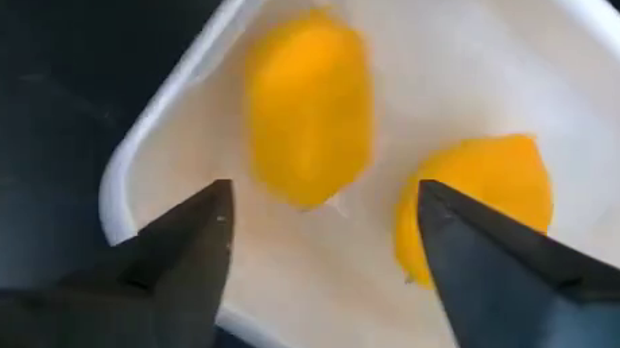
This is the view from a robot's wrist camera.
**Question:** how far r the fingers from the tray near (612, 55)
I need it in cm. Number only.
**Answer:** 16

